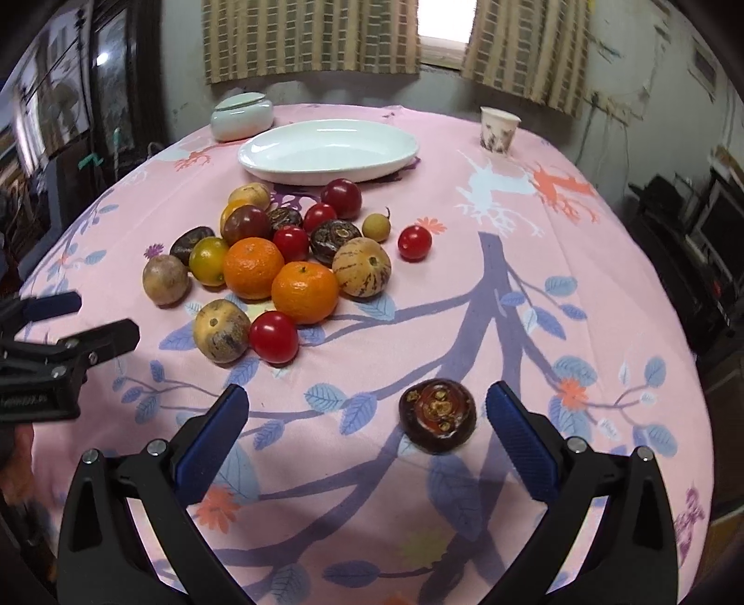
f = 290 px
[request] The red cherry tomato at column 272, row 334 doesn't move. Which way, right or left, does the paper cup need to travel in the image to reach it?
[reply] Left
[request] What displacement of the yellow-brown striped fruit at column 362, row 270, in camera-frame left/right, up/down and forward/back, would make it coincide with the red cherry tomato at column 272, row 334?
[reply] Left 5.2 centimetres, down 4.0 centimetres, back 3.1 centimetres
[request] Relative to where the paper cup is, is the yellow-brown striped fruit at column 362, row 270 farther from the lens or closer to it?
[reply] Closer
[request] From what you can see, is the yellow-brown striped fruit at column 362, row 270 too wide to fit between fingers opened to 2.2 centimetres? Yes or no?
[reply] Yes
